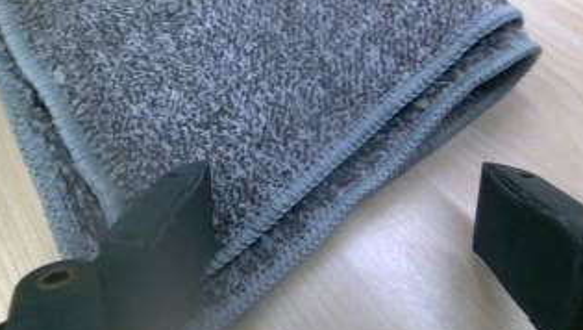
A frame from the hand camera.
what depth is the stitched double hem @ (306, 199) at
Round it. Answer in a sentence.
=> In camera coordinates, the stitched double hem @ (306, 199) has a depth of 11 cm.
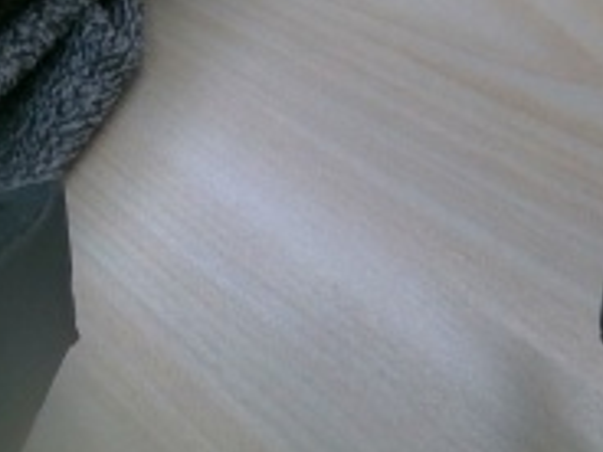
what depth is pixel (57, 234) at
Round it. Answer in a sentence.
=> In camera coordinates, pixel (57, 234) has a depth of 9 cm.
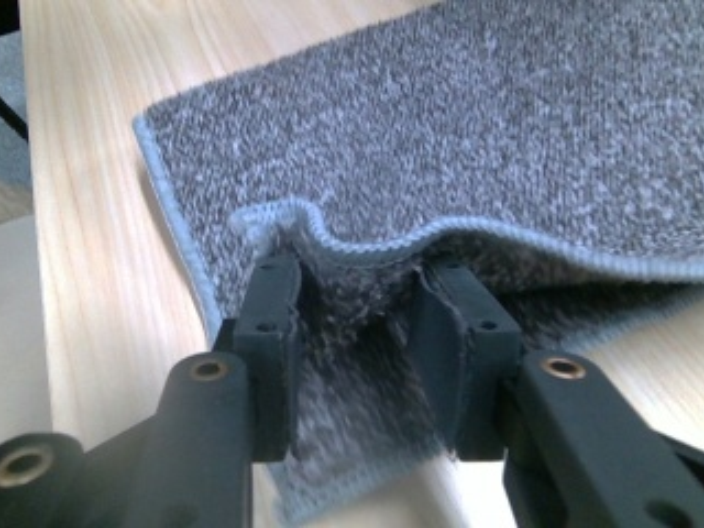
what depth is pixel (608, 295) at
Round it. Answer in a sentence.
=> In camera coordinates, pixel (608, 295) has a depth of 12 cm.
